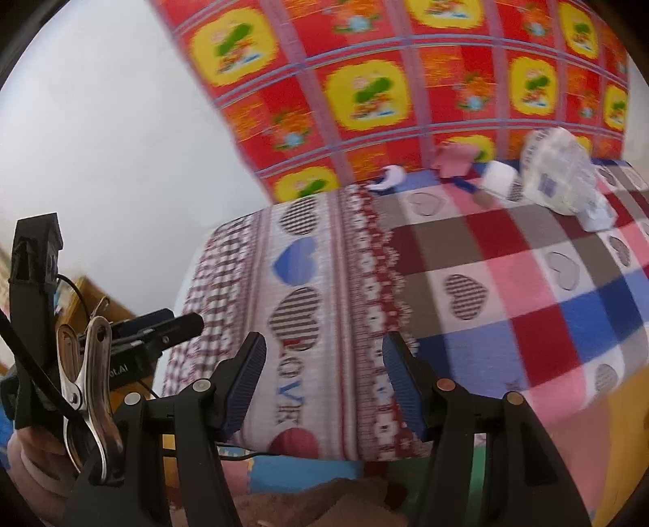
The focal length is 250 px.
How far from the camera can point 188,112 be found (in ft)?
0.974

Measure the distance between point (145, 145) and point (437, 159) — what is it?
1.646 ft

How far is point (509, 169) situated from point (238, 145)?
43.8 centimetres

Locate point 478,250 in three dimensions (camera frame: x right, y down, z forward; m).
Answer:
(0.187, -0.026, 0.263)

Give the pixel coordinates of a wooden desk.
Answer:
(89, 298)

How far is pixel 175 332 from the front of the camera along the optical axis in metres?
0.154

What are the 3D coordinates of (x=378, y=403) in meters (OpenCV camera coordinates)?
(0.050, 0.124, 0.208)

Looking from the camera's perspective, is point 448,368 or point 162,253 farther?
point 162,253

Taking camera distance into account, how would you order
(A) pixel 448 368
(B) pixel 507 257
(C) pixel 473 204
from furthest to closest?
1. (C) pixel 473 204
2. (B) pixel 507 257
3. (A) pixel 448 368

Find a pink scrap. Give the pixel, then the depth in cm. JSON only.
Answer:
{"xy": [452, 160], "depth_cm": 30.7}

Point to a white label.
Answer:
(561, 178)

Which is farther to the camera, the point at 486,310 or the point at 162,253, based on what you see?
the point at 162,253

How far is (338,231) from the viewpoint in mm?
360

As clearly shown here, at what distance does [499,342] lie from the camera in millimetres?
196

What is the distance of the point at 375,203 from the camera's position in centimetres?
36.8

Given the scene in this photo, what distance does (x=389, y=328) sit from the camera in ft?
0.824

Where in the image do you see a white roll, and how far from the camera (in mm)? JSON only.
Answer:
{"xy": [501, 181], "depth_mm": 293}

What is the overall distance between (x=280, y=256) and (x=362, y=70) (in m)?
0.298

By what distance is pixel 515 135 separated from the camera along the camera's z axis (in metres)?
0.290

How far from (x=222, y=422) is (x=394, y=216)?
330 mm

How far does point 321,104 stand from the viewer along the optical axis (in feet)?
0.978
